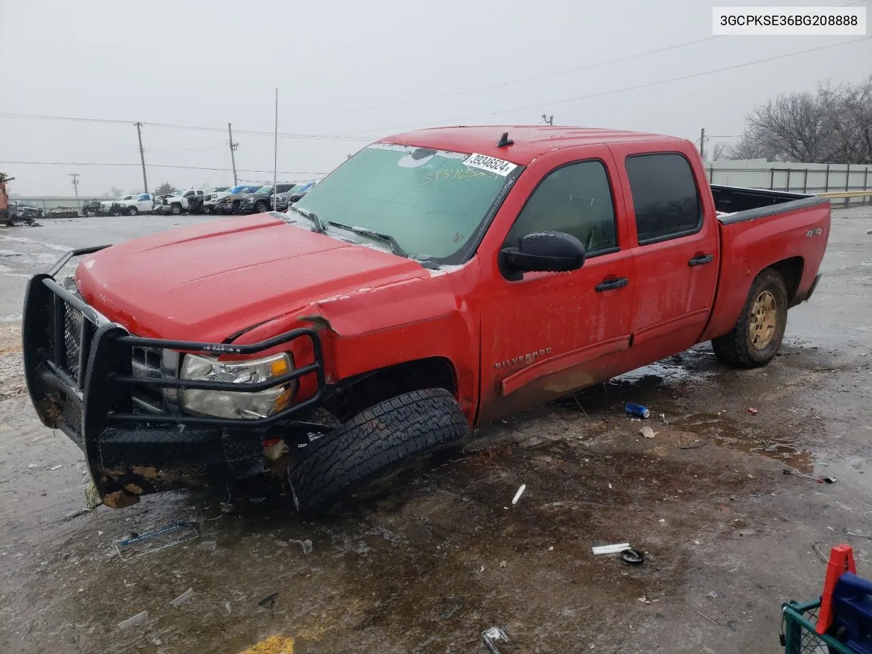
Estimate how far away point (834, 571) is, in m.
1.853
